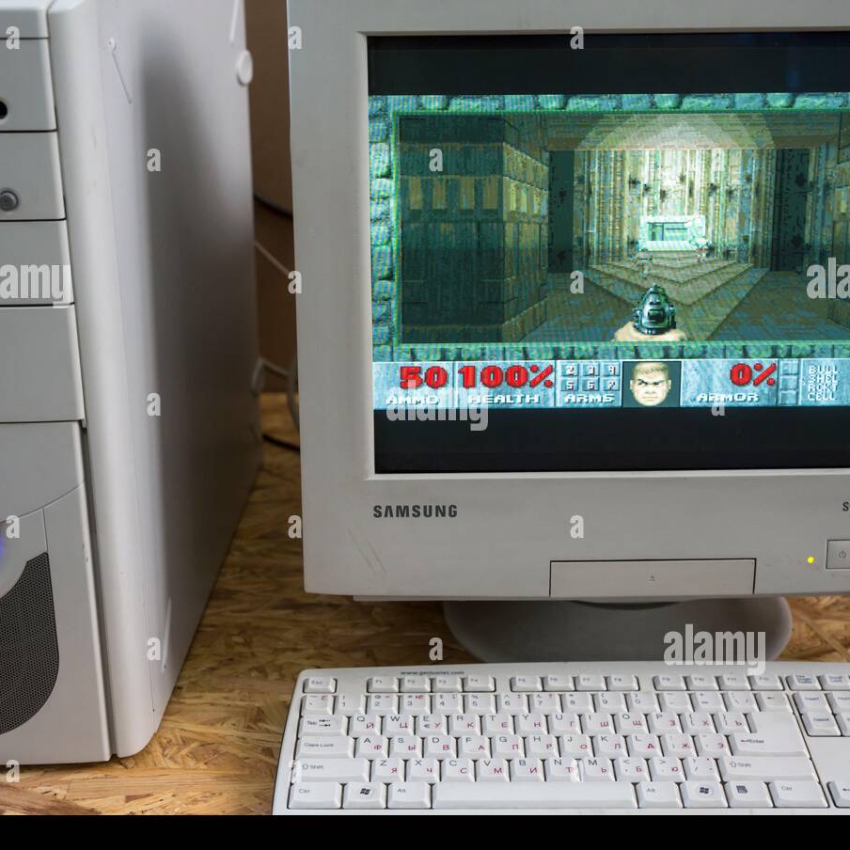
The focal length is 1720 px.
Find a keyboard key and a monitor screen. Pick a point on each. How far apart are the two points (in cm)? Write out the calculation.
Keyboard key: at (534, 795), depth: about 91.7 cm
Monitor screen: at (657, 251), depth: about 98.8 cm
Difference in the image plane: about 30.8 cm
Depth difference = 98.8 - 91.7 = 7.1 cm
Total distance = sqrt(difference in the image plane^2 + depth difference^2) = sqrt(30.8^2 + 7.1^2) = 31.6 cm
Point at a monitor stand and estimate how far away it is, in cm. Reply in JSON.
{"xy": [615, 629], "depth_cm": 109.1}
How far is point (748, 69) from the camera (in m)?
0.963
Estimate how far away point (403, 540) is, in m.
1.023
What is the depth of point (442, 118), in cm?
97.0
